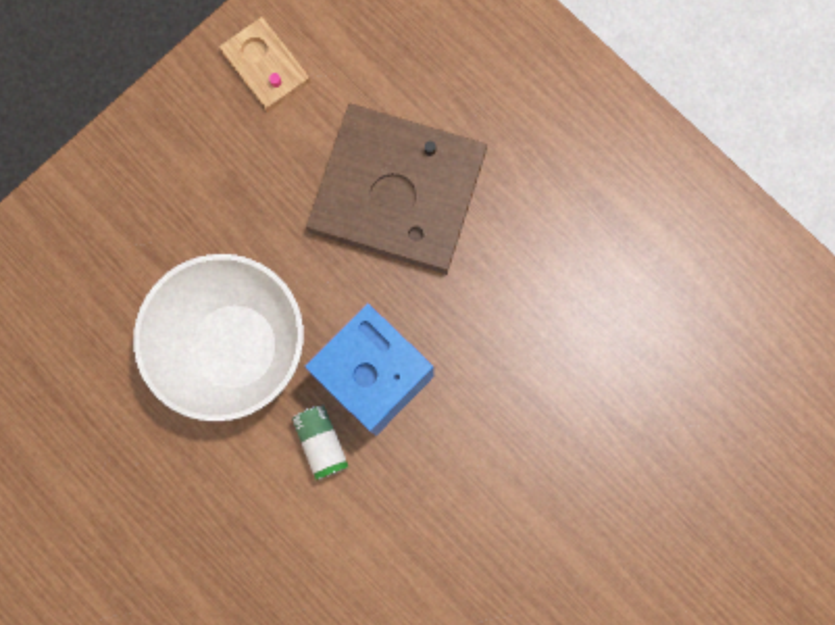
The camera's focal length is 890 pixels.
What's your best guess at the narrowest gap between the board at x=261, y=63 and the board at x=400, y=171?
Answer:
0.040 metres
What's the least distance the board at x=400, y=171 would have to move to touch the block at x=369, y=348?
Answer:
0.050 metres
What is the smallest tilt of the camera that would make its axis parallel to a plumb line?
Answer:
11 deg
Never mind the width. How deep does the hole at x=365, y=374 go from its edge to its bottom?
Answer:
0.010 metres
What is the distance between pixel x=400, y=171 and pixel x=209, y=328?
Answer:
0.190 metres
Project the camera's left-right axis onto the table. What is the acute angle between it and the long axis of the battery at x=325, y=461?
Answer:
68 deg
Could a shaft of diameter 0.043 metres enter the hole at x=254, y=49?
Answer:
no
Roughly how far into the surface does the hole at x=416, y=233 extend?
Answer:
0.009 metres
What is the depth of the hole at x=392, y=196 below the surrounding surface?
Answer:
0.007 metres
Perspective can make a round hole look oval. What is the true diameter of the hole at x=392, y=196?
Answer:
0.037 metres
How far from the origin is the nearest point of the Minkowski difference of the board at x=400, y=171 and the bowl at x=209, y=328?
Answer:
0.053 metres
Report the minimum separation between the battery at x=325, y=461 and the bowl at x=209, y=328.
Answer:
0.022 metres
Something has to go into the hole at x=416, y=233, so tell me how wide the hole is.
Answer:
0.012 metres
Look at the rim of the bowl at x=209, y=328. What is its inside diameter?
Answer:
0.113 metres
